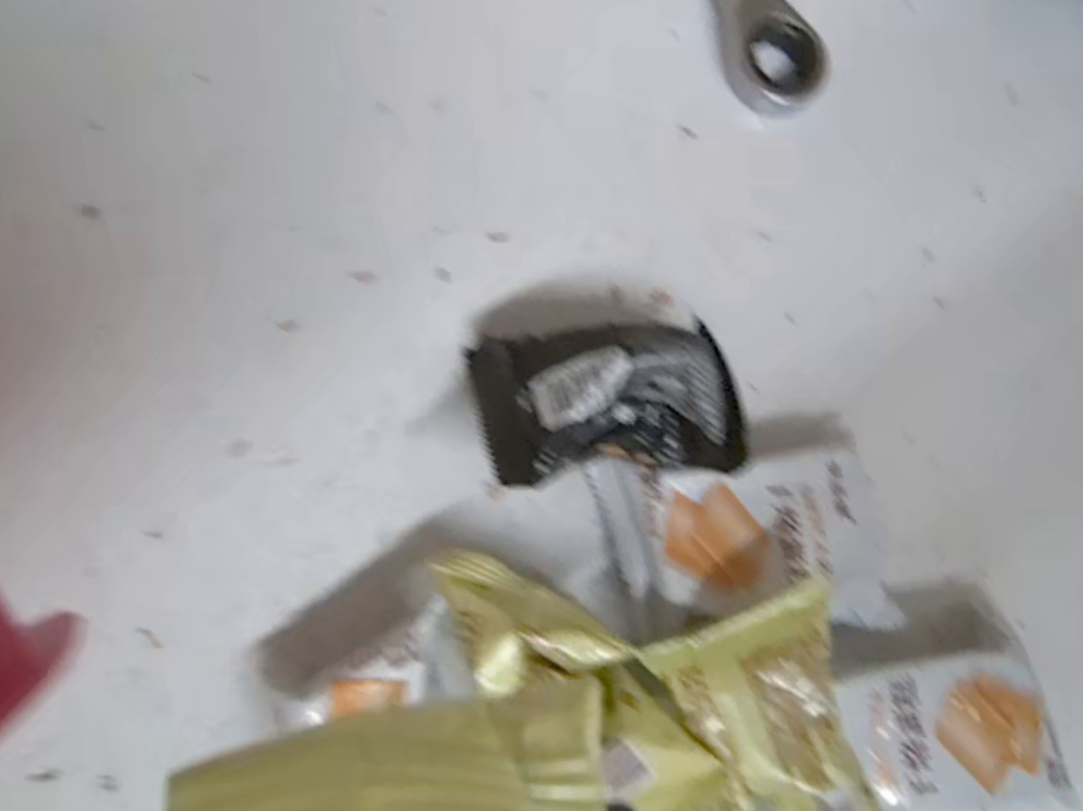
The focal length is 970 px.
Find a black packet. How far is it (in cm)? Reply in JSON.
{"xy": [632, 393], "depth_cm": 26.6}
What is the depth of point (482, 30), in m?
0.309
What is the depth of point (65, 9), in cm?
28.6
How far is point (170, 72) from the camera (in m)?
0.287
